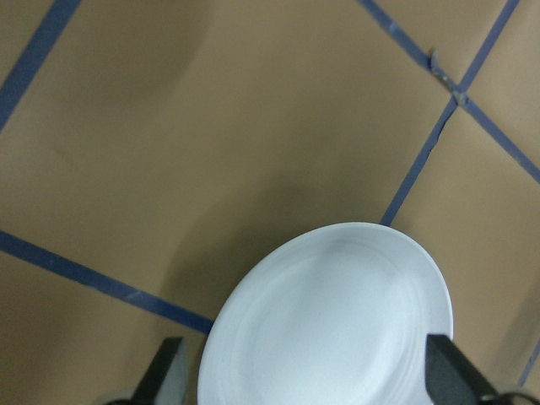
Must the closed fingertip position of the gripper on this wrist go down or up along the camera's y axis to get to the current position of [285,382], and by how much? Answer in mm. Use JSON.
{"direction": "down", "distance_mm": 73}

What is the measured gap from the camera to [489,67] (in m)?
0.311

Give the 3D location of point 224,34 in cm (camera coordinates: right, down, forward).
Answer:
(-2.9, -10.1, 23.3)

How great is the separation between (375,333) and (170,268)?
0.171m

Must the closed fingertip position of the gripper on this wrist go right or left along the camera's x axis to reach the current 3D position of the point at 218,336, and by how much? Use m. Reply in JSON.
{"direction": "left", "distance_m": 0.046}

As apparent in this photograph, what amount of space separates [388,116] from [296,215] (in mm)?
100

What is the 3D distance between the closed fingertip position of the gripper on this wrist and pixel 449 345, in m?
0.056

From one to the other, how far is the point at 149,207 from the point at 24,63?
0.098 m

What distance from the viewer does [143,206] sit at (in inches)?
9.18

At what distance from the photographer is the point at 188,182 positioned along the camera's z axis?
0.789 feet

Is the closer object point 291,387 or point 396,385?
point 291,387

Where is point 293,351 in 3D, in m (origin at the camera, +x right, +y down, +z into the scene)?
(0.015, 0.107, 0.284)

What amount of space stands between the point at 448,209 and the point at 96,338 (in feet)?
0.902

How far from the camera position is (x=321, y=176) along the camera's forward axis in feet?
0.895

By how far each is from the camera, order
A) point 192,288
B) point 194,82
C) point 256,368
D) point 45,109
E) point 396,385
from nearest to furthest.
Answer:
point 45,109 → point 194,82 → point 192,288 → point 256,368 → point 396,385

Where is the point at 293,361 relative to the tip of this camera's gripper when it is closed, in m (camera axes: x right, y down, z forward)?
(0.003, 0.058, 0.125)

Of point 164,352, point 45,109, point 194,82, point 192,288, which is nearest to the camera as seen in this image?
point 164,352

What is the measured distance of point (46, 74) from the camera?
20.4 cm

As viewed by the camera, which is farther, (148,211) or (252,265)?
(252,265)

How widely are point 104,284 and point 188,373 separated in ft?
0.273

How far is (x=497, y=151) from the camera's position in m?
0.329

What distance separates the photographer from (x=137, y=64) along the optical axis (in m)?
0.219

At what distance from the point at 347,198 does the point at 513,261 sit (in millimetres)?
192

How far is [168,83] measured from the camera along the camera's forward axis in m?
0.226

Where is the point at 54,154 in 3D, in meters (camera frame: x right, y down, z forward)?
(-0.118, -0.027, 0.212)

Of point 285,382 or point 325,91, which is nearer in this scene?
point 325,91

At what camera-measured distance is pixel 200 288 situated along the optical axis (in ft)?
0.836
